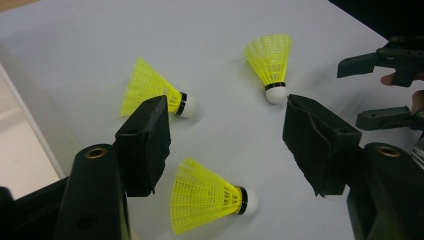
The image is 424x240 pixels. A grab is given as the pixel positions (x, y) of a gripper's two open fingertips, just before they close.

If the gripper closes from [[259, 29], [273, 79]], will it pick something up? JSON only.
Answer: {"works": false, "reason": "slips"}

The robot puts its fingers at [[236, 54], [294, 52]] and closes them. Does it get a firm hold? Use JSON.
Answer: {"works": true}

